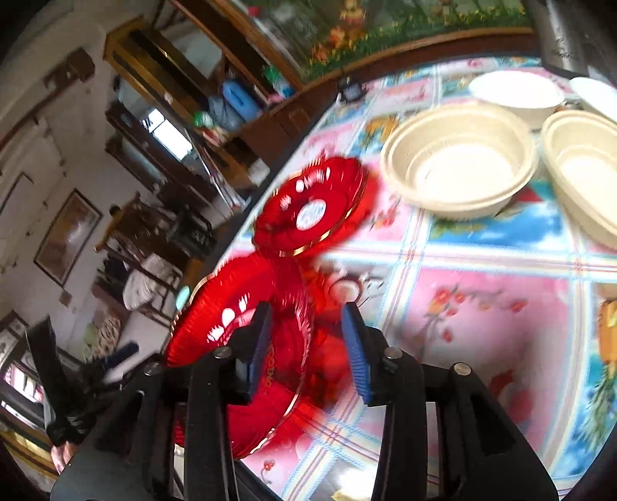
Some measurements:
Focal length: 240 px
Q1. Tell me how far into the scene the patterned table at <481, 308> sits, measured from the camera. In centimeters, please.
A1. Maybe 11.9 cm.

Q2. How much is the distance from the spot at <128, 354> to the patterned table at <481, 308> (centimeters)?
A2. It's about 36.6 cm.

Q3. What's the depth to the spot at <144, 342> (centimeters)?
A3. Close to 227.5 cm.

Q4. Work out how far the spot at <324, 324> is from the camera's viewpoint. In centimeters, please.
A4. Roughly 19.0 cm from the viewpoint.

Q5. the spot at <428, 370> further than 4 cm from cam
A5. yep

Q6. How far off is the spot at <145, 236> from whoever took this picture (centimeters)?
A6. Depth: 108.1 cm.

